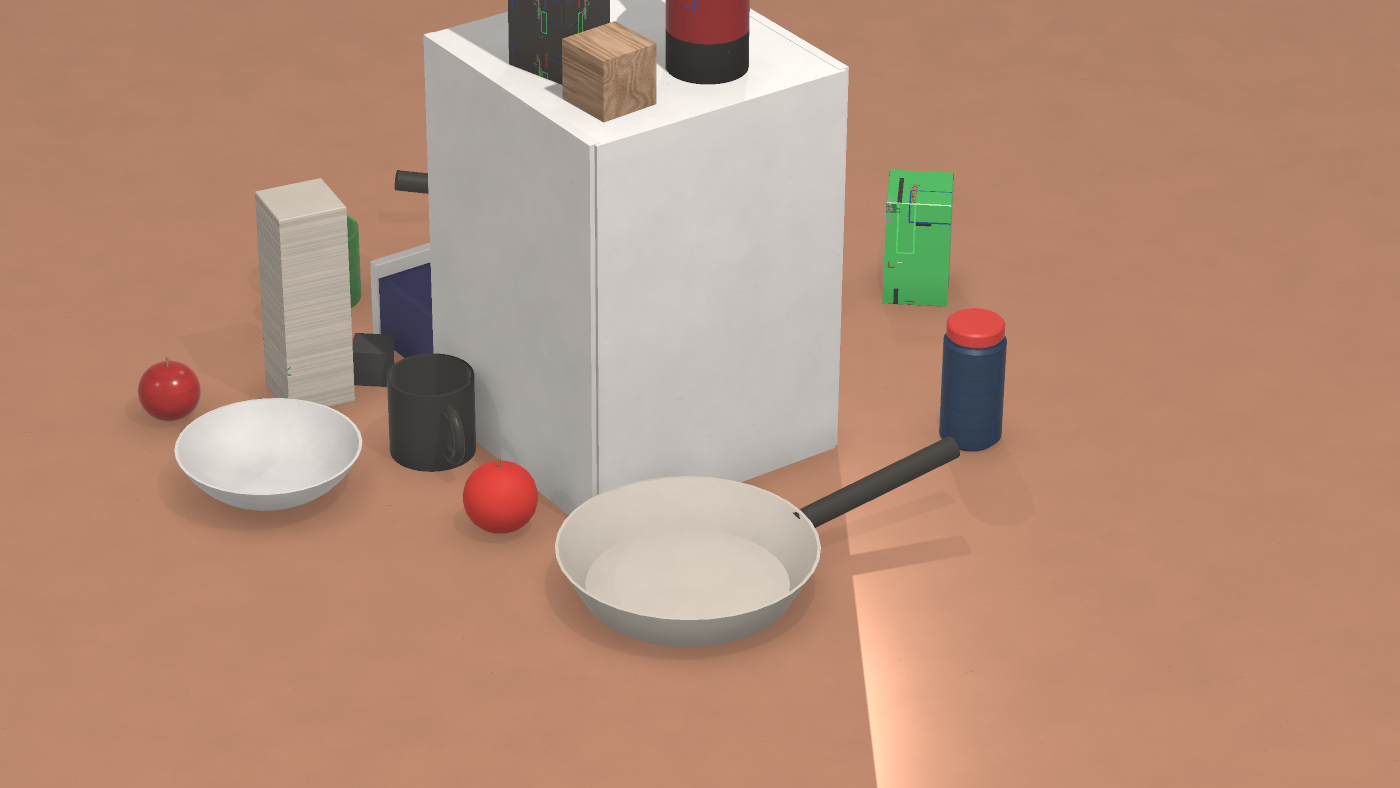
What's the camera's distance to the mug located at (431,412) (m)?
Its depth is about 3.58 m.
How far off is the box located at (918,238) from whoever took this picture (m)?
Close to 3.87 m.
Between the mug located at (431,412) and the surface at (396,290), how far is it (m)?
Looks like 0.22 m.
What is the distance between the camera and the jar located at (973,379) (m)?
Maybe 3.61 m.
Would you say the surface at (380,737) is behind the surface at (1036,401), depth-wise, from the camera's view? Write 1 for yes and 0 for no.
0
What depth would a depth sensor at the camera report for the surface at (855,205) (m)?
Around 4.10 m.
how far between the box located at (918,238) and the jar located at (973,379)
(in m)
approx 0.30 m
